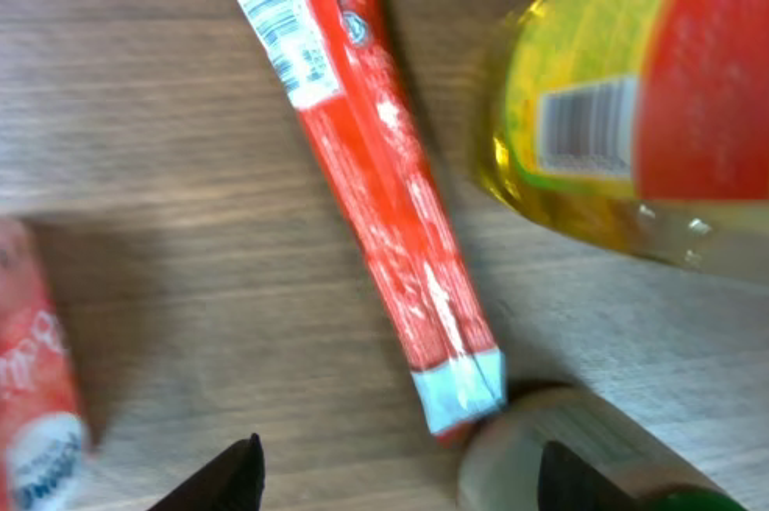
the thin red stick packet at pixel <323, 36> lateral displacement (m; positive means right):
-0.02
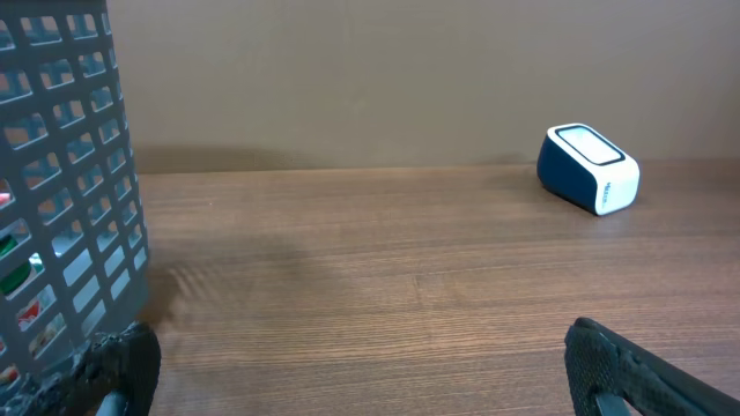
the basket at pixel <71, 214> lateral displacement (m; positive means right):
-0.19
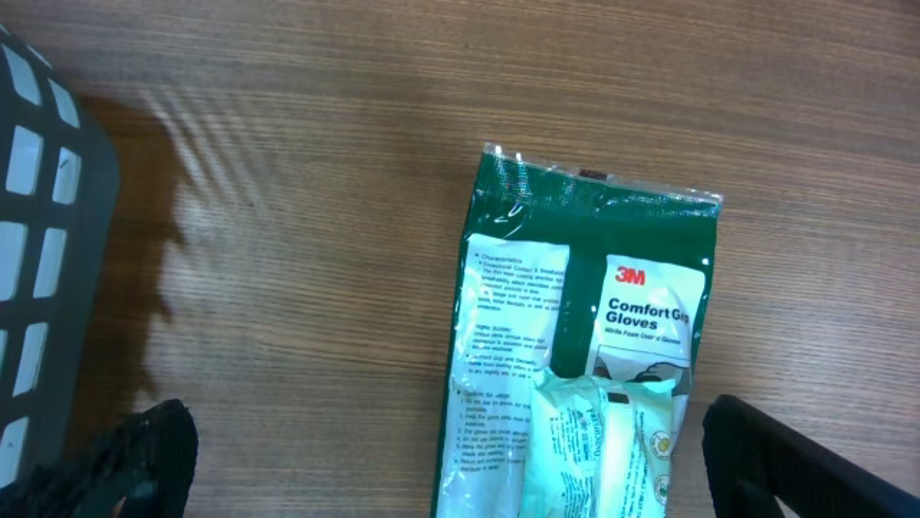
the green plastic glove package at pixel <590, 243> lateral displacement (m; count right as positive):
+0.06
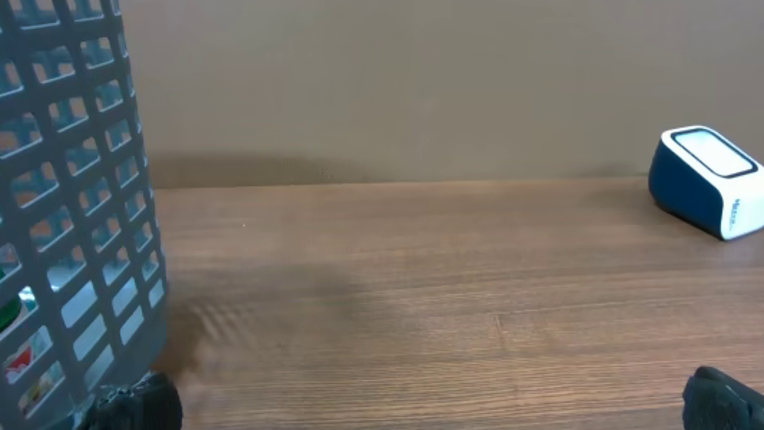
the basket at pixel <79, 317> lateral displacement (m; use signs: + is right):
-0.19
